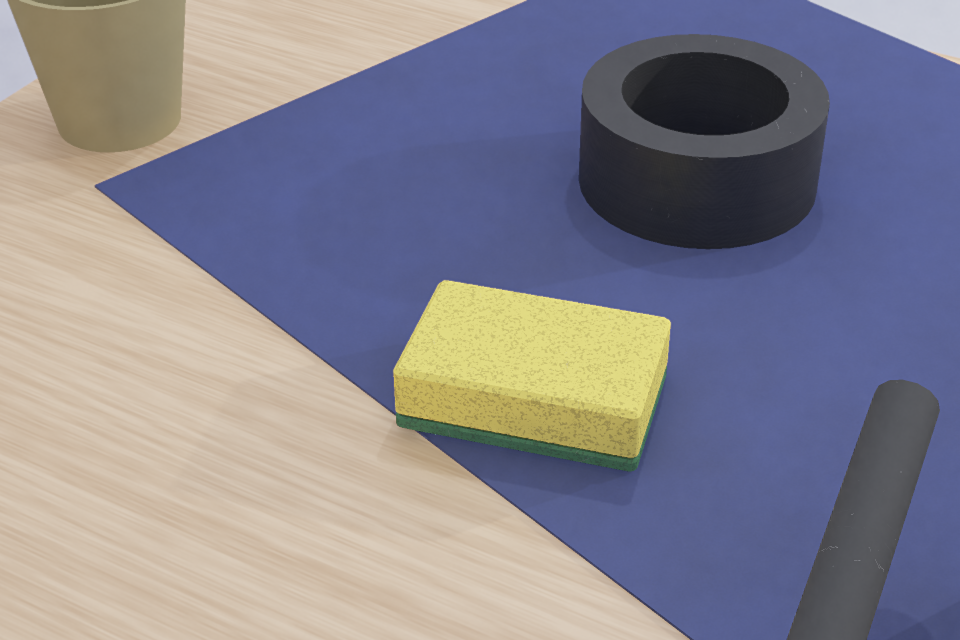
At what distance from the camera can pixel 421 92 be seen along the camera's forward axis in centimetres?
82.5

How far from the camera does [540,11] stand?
0.896 metres

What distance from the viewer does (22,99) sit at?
82.5cm

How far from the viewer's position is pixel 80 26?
0.728 meters

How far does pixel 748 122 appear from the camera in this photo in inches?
30.27

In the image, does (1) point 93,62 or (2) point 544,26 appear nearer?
(1) point 93,62

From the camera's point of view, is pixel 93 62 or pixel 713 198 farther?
pixel 93 62

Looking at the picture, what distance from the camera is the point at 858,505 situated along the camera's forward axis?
19.46 inches

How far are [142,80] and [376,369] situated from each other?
0.691 ft

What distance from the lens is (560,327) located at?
24.49 inches

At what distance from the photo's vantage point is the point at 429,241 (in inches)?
28.32

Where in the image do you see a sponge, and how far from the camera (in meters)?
(533,374), 0.599 meters

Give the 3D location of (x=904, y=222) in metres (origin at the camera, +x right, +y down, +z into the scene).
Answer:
(0.194, -0.044, 0.729)

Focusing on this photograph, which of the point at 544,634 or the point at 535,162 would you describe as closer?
the point at 544,634

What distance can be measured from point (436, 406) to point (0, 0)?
8.613ft

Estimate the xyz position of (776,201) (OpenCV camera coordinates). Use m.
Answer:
(0.131, -0.052, 0.707)

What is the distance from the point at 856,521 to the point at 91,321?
342 millimetres

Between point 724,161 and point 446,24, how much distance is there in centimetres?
25.5
